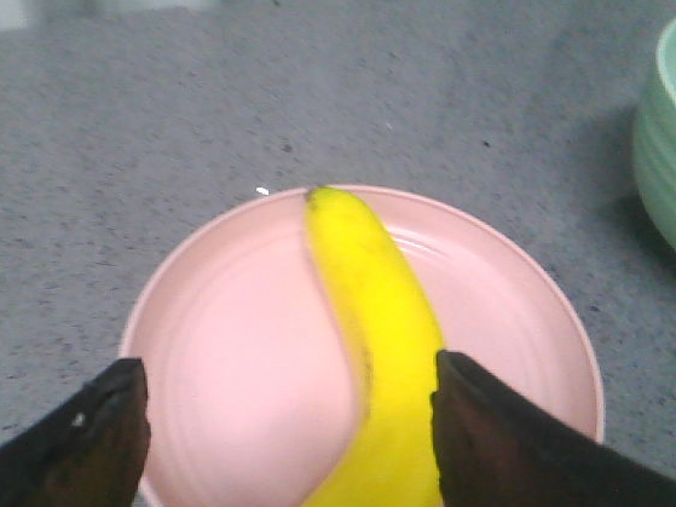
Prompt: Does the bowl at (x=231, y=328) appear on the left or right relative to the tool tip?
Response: left

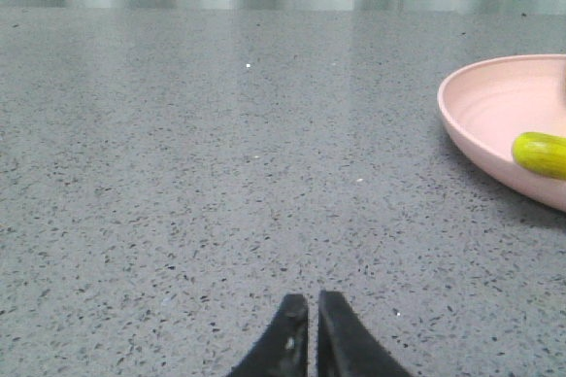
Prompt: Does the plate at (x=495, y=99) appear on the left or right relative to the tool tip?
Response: right

